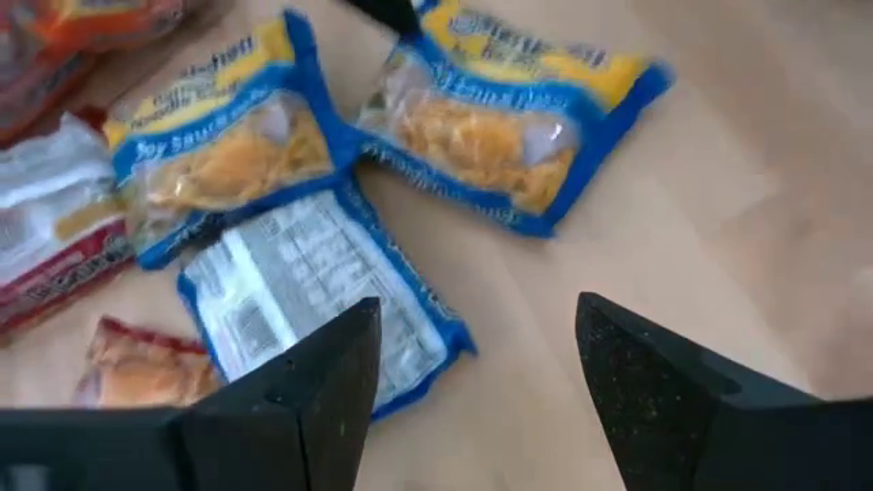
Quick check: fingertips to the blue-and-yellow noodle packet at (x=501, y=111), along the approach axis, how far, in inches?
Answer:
About 5.2 inches.
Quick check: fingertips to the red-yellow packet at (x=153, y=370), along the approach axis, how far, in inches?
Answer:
About 3.6 inches.
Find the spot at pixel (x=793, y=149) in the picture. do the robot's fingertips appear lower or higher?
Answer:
Lower.
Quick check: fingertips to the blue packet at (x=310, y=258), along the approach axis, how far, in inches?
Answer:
About 4.0 inches.
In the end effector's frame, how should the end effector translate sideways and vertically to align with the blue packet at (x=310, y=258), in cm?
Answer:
7.1 centimetres left / 2.4 centimetres down.
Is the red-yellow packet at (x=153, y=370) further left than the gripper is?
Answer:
Yes.
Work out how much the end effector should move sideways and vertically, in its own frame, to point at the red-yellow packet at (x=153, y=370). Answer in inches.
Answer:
6.1 inches left / 3.2 inches down.
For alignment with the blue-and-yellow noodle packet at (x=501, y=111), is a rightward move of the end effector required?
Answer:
Yes.
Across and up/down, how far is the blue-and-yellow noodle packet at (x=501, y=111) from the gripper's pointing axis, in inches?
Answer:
0.8 inches right / 1.6 inches up.
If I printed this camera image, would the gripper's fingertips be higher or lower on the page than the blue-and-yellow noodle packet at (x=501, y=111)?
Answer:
Lower.
